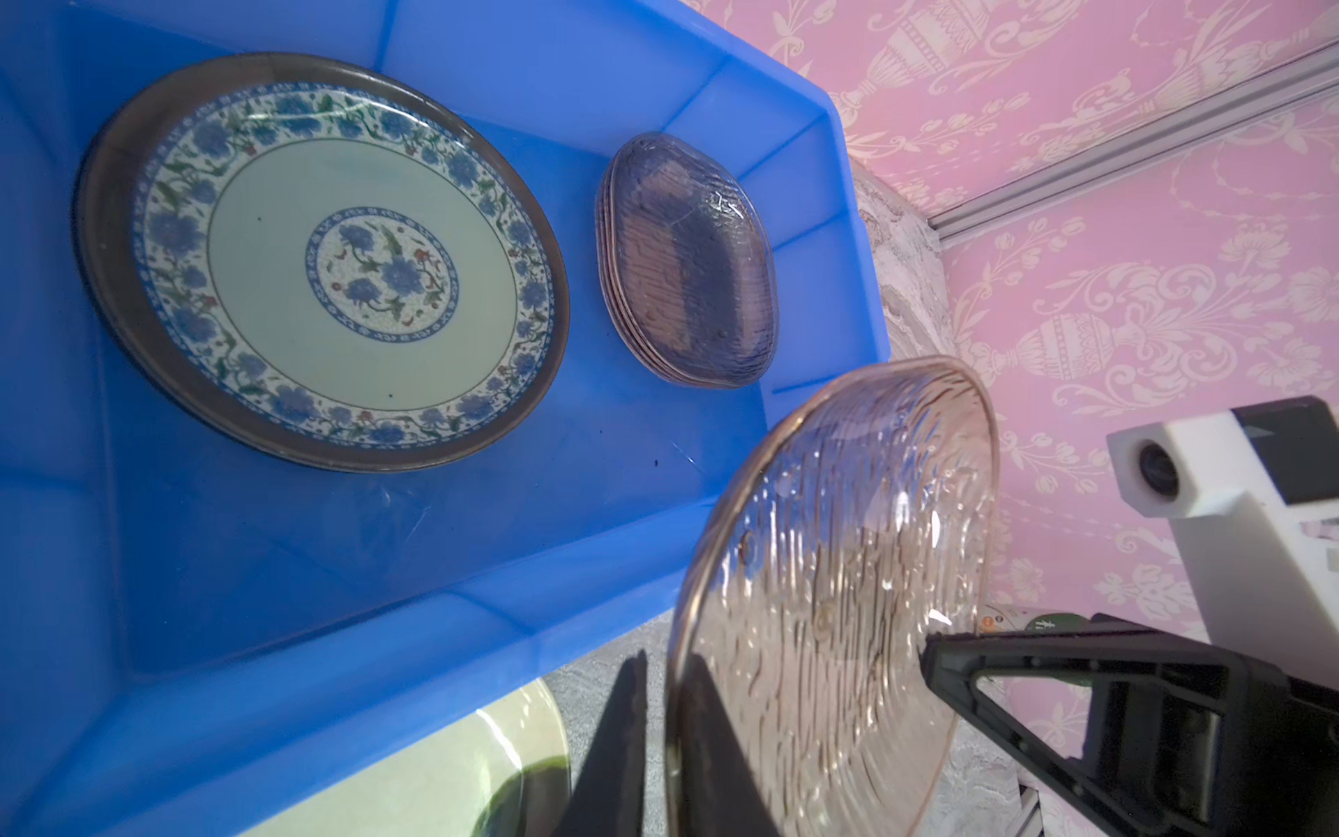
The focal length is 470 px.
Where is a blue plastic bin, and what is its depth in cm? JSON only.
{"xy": [258, 617], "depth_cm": 16.5}
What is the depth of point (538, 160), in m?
0.27
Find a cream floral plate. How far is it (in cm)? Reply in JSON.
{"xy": [318, 248], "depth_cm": 17.7}
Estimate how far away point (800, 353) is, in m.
0.34
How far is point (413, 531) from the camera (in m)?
0.20
